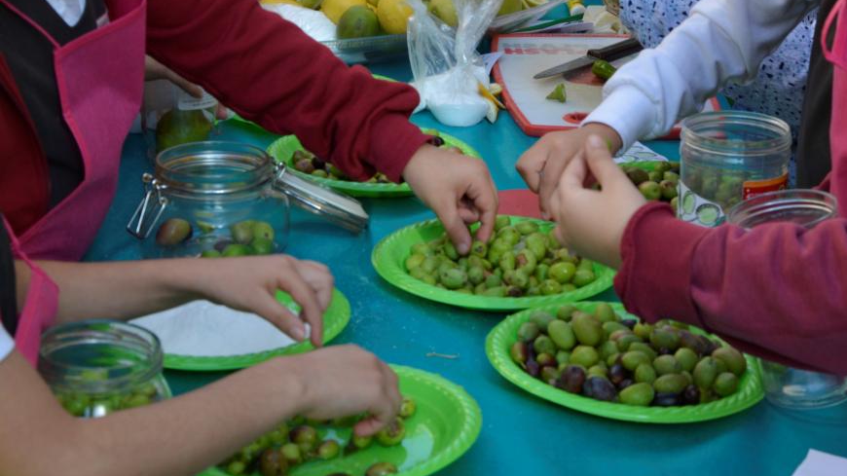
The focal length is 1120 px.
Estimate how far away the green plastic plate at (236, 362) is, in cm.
117.4
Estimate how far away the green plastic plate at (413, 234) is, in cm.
138.6
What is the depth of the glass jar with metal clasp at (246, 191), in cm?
142.5
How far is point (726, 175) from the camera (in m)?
1.346
